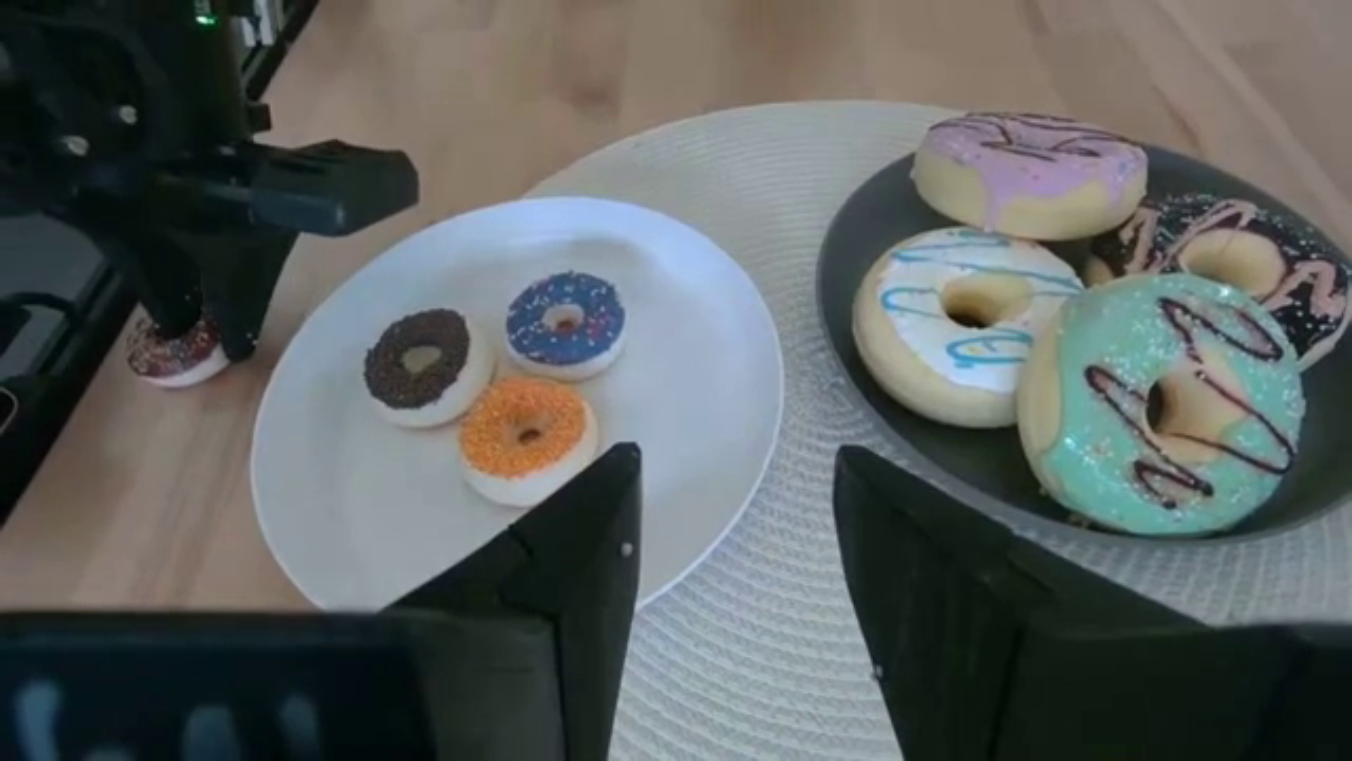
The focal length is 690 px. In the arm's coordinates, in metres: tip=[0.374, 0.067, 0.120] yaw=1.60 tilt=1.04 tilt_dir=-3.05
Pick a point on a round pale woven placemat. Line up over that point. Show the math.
Round pale woven placemat: at (748, 685)
Going straight down, the gripper lands at: (750, 689)
Gap right in the picture ≈ -0.001 m
Gap up in the picture ≈ 0.001 m
Picture right, in the arm's axes = (cos(yaw), sin(yaw)) = (cos(1.60), sin(1.60)) = (-0.029, 1.000)
Picture up, in the arm's axes = (-sin(yaw), cos(yaw)) = (-1.000, -0.029)
Move = gap right * picture right + gap up * picture up = -0.001 * (-0.029, 1.000) + 0.001 * (-1.000, -0.029) = (-0.001, -0.001) m
New position = tip + move = (0.374, 0.067) + (-0.001, -0.001) = (0.373, 0.066) m
Length of the move = sqrt((-0.001)^2 + (-0.001)^2) = 0.001 m
Already lined up (within 0.02 m)? 0.001 < 0.02, so yes
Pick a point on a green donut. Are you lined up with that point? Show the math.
Green donut: at (1167, 478)
Going straight down, the gripper lands at: (750, 689)
Gap right in the picture ≈ 0.120 m
Gap up in the picture ≈ 0.046 m
Picture right, in the arm's axes = (cos(yaw), sin(yaw)) = (cos(1.60), sin(1.60)) = (-0.029, 1.000)
Picture up, in the arm's axes = (-sin(yaw), cos(yaw)) = (-1.000, -0.029)
Move = gap right * picture right + gap up * picture up = 0.120 * (-0.029, 1.000) + 0.046 * (-1.000, -0.029) = (-0.049, 0.119) m
New position = tip + move = (0.374, 0.067) + (-0.049, 0.119) = (0.325, 0.186) m
Length of the move = sqrt((-0.049)^2 + 0.119^2) = 0.129 m
Lined up (within 0.02 m)? 0.129 >= 0.02, so no
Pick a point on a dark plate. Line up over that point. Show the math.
Dark plate: at (979, 466)
Going straight down, the gripper lands at: (750, 689)
Gap right in the picture ≈ 0.078 m
Gap up in the picture ≈ 0.064 m
Picture right, in the arm's axes = (cos(yaw), sin(yaw)) = (cos(1.60), sin(1.60)) = (-0.029, 1.000)
Picture up, in the arm's axes = (-sin(yaw), cos(yaw)) = (-1.000, -0.029)
Move = gap right * picture right + gap up * picture up = 0.078 * (-0.029, 1.000) + 0.064 * (-1.000, -0.029) = (-0.066, 0.076) m
New position = tip + move = (0.374, 0.067) + (-0.066, 0.076) = (0.308, 0.143) m
Length of the move = sqrt((-0.066)^2 + 0.076^2) = 0.101 m
Already lined up (within 0.02 m)? 0.101 >= 0.02, so no
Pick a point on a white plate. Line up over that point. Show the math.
White plate: at (372, 516)
Going straight down, the gripper lands at: (750, 689)
Gap right in the picture ≈ -0.125 m
Gap up in the picture ≈ 0.055 m
Picture right, in the arm's axes = (cos(yaw), sin(yaw)) = (cos(1.60), sin(1.60)) = (-0.029, 1.000)
Picture up, in the arm's axes = (-sin(yaw), cos(yaw)) = (-1.000, -0.029)
Move = gap right * picture right + gap up * picture up = -0.125 * (-0.029, 1.000) + 0.055 * (-1.000, -0.029) = (-0.051, -0.127) m
New position = tip + move = (0.374, 0.067) + (-0.051, -0.127) = (0.323, -0.060) m
Length of the move = sqrt((-0.051)^2 + (-0.127)^2) = 0.137 m
Already lined up (within 0.02 m)? 0.137 >= 0.02, so no
